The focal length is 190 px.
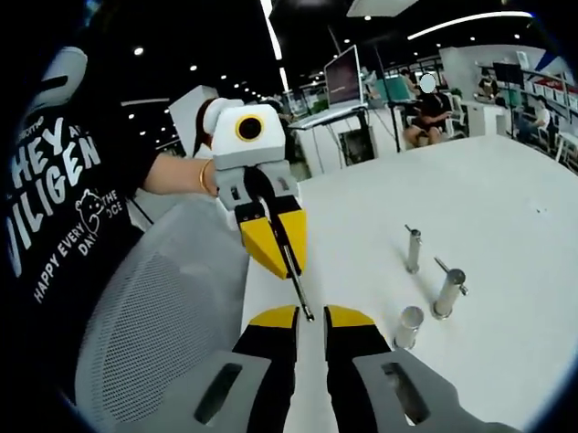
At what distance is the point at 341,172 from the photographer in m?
0.572

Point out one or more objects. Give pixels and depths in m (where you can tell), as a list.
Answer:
- grey mesh chair (162, 308)
- short pin (410, 327): 0.105 m
- thin dark cotter pin (300, 293)

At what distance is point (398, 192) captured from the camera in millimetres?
373

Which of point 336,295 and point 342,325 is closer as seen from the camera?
point 342,325

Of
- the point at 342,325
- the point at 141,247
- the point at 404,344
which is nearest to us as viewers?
the point at 342,325

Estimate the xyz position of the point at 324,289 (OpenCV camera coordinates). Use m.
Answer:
(0.047, 0.098, 0.245)

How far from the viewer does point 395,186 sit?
395 millimetres

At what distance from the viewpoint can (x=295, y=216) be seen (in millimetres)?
149

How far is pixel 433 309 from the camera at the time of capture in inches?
6.00

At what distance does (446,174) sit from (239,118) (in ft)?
1.569

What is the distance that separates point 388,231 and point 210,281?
1.032 ft

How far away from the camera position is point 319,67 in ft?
12.072

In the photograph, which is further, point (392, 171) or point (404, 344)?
point (392, 171)

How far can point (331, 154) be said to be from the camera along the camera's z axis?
79.70 inches

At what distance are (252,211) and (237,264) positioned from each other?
0.239m

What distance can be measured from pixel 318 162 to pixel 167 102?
3659 millimetres

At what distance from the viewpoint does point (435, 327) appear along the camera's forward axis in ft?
0.444

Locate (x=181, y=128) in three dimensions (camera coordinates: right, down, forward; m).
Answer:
(-2.336, -1.883, 3.379)
